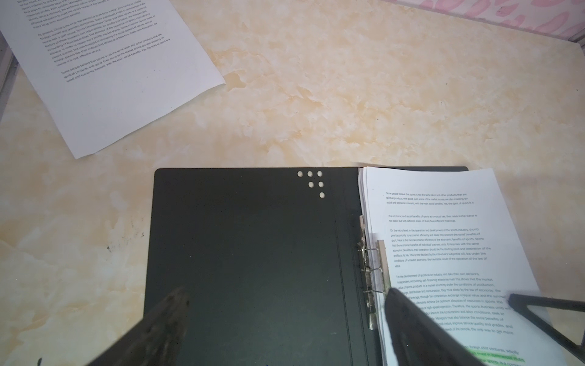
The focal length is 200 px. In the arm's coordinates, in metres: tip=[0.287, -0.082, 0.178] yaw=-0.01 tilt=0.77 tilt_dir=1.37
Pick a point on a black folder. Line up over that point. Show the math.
Black folder: at (254, 234)
Spot straight below the gripper: (258, 268)
Offset right in the picture ≈ -0.006 m
Offset up in the picture ≈ 0.037 m
Picture right, in the arm's axes = (cos(yaw), sin(yaw)) = (cos(-0.01), sin(-0.01)) = (1.000, -0.010)
Picture up, in the arm's axes = (-sin(yaw), cos(yaw)) = (0.010, 1.000)
Move = offset right × picture right + offset up × picture up = -0.006 × (1.000, -0.010) + 0.037 × (0.010, 1.000) = (-0.006, 0.037) m
New position = tip + move = (0.287, -0.082) + (-0.006, 0.037) = (0.281, -0.045) m
Length of the move = √((-0.006)² + 0.037²) = 0.037 m
Lined up to begin with (within 0.02 m)? 0.037 ≥ 0.02, so no
